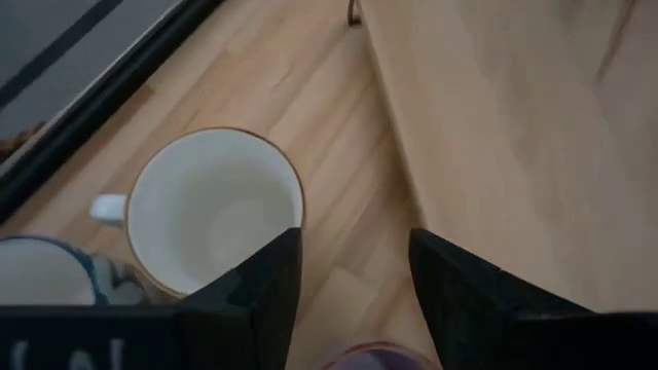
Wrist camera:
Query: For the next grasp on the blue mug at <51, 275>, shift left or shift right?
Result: Left.
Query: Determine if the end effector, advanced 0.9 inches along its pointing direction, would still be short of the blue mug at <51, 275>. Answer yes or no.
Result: Yes.
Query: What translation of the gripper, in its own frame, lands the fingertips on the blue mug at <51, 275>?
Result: 6.2 inches to the left / 1.8 inches down / 2.0 inches forward.
